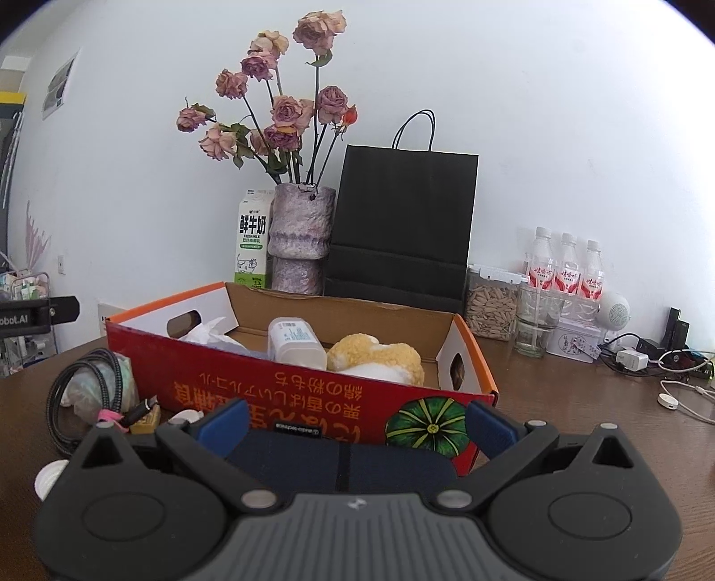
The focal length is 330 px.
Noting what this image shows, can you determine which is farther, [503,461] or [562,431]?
[562,431]

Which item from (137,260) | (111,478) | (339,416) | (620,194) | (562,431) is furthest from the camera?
(137,260)

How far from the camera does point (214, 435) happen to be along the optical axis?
96 millimetres

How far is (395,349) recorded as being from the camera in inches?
11.70

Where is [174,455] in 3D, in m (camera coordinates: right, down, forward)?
(-0.045, 0.032, 0.068)

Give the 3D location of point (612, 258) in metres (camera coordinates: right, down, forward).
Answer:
(0.558, -0.141, 0.564)

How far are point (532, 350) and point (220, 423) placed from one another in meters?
0.531

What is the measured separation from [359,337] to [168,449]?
272mm

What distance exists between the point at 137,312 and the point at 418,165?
50.7 cm

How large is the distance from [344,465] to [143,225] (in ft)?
3.432

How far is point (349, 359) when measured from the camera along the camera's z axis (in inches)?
12.18

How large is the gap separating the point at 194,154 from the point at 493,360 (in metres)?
0.898

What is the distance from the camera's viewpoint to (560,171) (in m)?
0.556

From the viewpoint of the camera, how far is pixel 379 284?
1.987 feet

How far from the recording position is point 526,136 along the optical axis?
55.8 cm

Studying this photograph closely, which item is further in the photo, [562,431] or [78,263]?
[78,263]

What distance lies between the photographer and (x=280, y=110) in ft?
1.544

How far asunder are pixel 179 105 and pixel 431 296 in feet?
3.027

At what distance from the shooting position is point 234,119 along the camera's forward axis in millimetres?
711

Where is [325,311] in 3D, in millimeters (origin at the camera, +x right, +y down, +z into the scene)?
(-43, -16, 439)

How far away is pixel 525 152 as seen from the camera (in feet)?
1.865

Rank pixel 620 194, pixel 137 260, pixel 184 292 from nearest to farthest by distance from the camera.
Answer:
pixel 184 292, pixel 620 194, pixel 137 260

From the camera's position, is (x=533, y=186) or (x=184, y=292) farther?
(x=533, y=186)
